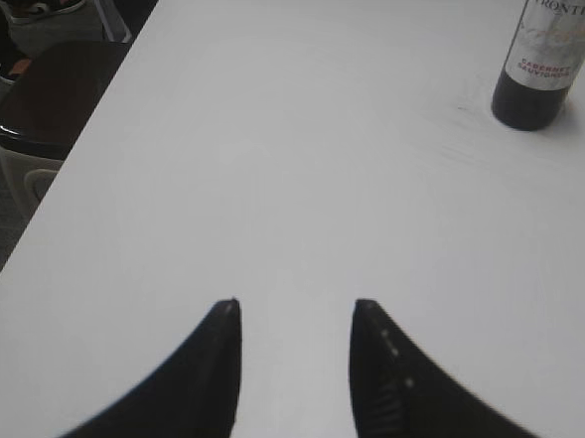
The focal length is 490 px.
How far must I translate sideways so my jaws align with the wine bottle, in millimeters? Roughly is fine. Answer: 202 to the right
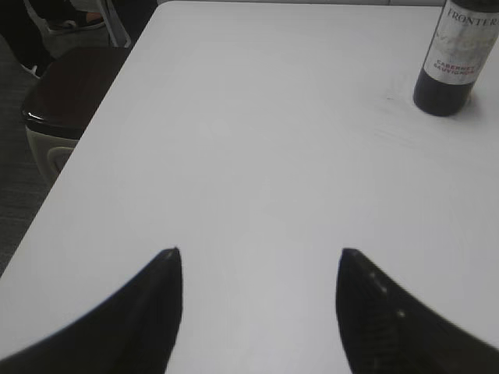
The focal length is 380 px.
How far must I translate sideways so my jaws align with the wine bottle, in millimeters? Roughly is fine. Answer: 202 to the right
